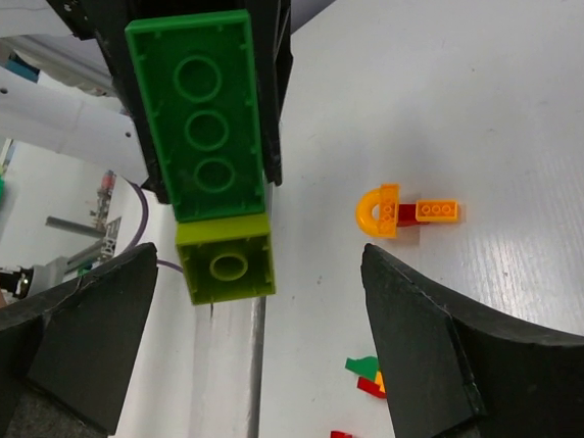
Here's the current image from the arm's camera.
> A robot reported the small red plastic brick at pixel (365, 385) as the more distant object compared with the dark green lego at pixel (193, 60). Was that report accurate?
Yes
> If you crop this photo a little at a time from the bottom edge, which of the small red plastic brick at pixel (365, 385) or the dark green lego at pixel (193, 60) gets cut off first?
The small red plastic brick
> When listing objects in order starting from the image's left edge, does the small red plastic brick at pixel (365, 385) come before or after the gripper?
After
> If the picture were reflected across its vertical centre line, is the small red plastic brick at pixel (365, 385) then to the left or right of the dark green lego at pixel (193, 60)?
Left
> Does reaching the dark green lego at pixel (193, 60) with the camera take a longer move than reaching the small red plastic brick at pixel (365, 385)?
No
